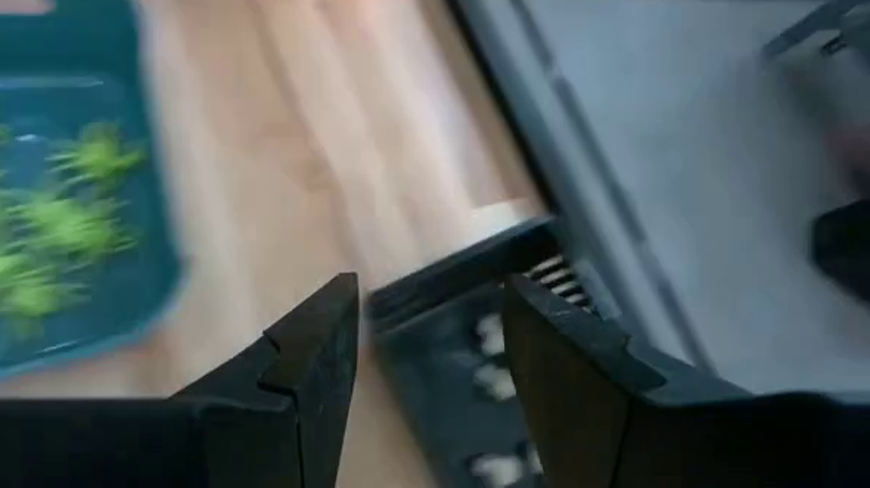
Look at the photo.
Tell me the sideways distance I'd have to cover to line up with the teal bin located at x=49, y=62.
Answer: Roughly 6.6 in to the left for the teal bin located at x=49, y=62.
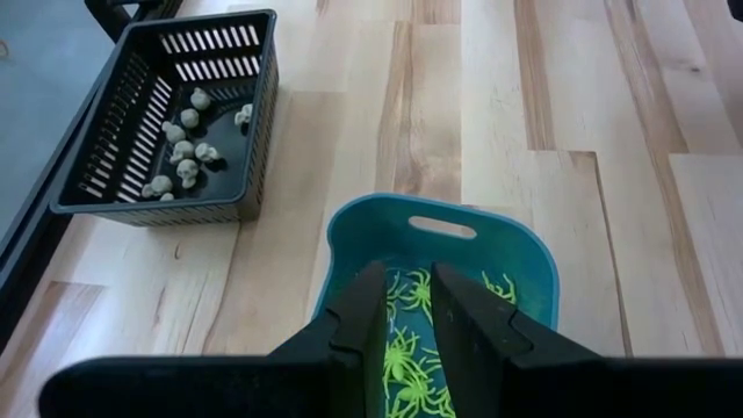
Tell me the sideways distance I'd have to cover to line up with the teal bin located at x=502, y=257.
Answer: Roughly 2.0 in to the right for the teal bin located at x=502, y=257.
